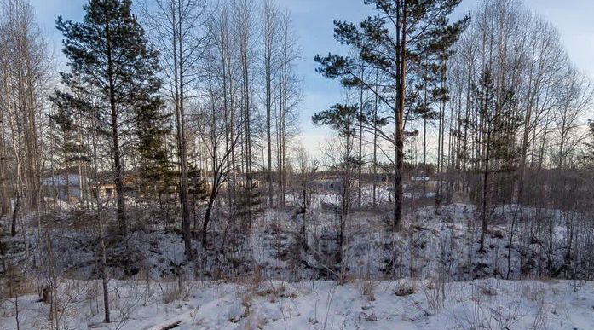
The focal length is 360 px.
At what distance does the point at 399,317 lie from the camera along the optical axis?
23.0 ft

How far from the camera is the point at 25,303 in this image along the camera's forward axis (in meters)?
9.24

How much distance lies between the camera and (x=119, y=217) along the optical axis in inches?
412

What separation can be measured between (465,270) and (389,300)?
8.37 meters

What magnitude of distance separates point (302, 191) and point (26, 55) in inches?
567

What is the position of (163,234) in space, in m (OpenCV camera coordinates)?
(-6.37, 3.37, 19.91)

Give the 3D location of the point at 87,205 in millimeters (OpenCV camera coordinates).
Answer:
(-3770, 718, 7638)

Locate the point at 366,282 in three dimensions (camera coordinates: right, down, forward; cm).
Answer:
(184, 289, 894)

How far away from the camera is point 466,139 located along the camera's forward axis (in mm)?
18800

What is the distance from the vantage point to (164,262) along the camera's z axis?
1794 cm

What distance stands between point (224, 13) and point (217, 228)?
42.8 ft

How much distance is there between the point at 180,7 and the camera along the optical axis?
50.2 feet

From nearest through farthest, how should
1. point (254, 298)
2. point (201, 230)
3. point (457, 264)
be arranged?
point (254, 298)
point (457, 264)
point (201, 230)

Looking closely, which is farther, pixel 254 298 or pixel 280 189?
pixel 280 189

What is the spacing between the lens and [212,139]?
16738mm

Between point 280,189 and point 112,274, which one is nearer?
point 112,274

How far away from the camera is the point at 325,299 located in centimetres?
816

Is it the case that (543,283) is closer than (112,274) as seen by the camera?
Yes

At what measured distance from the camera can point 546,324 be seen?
6.29 metres

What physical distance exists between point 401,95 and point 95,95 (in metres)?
12.8

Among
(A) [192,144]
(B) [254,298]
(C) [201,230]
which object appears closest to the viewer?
(B) [254,298]

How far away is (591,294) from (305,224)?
12550mm

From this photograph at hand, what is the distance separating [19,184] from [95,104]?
10054 mm
